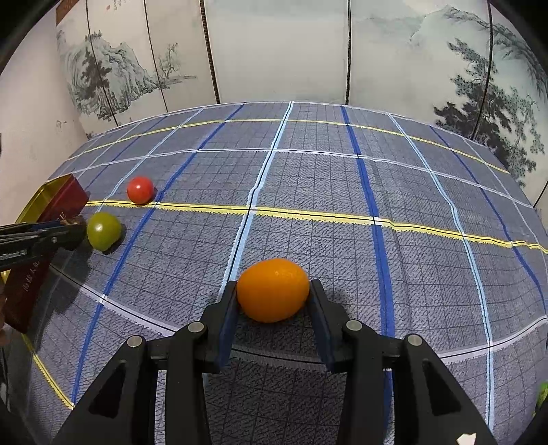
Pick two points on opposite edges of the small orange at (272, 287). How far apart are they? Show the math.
Real size ≈ 3.2 cm
Edge pixels: (263, 261), (283, 319)
Apparent size = √((283 - 263)² + (319 - 261)²) = 61 px
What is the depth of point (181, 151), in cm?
26.7
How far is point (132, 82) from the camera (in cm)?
79.7
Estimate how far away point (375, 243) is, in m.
0.145
